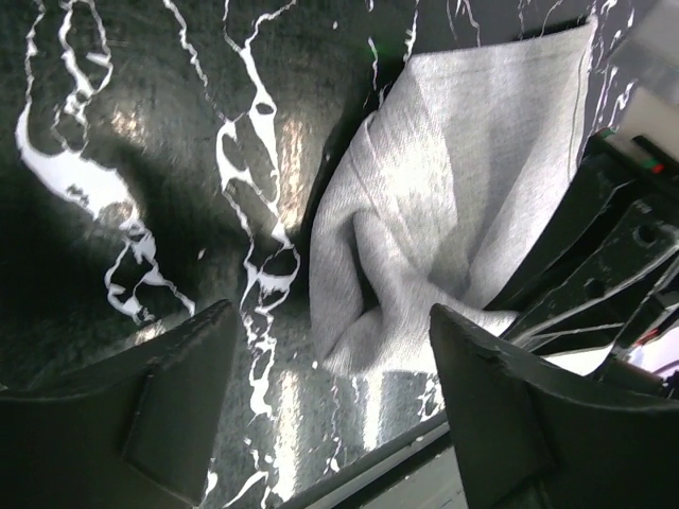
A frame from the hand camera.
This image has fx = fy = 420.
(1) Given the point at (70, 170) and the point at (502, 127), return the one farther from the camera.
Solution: point at (502, 127)
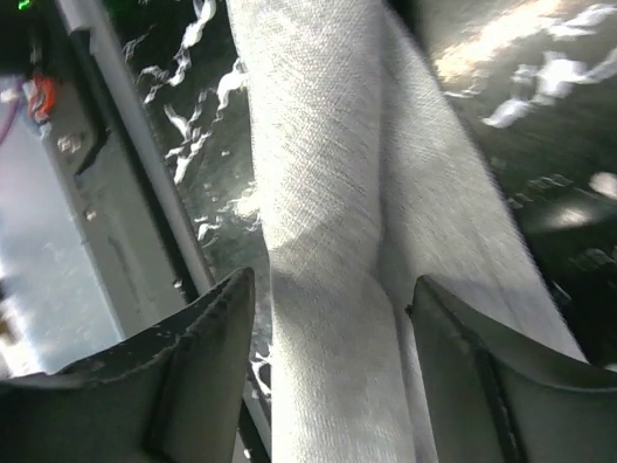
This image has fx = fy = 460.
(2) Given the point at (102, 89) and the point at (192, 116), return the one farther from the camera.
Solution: point at (102, 89)
